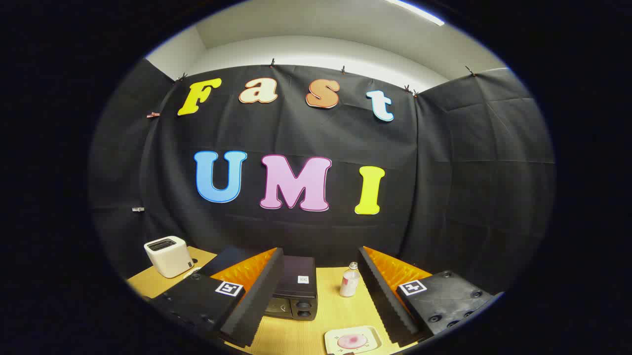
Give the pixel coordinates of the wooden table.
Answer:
(296,335)

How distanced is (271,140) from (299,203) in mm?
412

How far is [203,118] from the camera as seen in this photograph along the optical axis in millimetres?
723

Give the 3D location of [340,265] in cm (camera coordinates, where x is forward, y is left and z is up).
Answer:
(88.4, -12.3, -58.3)

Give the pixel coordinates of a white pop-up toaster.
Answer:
(168, 255)

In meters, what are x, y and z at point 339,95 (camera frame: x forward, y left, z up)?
(0.878, -0.122, 0.641)

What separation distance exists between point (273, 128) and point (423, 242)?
1.24 meters

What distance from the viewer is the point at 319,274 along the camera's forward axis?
652 millimetres

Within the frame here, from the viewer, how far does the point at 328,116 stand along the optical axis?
2.834 ft

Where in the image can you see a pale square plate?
[368, 335]

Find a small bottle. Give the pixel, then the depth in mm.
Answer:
[349, 281], 450 mm

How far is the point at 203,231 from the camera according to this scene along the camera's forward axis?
0.74 m

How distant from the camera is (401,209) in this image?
37.85 inches

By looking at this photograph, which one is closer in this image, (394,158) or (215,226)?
(215,226)

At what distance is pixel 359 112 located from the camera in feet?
2.96

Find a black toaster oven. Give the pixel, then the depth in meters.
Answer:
(294, 287), 0.318 meters

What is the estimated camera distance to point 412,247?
36.15 inches

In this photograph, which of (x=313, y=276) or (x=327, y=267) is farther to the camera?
(x=327, y=267)

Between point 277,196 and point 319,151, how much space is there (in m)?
0.36

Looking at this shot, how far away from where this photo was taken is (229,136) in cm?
76.5

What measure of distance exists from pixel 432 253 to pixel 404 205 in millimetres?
443

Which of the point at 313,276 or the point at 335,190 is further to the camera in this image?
the point at 335,190
